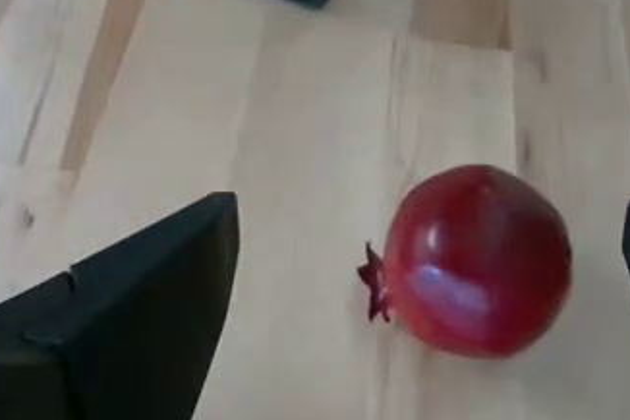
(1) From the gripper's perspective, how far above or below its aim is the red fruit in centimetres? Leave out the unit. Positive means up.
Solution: -2.6
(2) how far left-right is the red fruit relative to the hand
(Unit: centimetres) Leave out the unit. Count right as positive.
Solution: 1.0
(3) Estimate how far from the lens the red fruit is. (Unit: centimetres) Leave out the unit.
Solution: 14.4
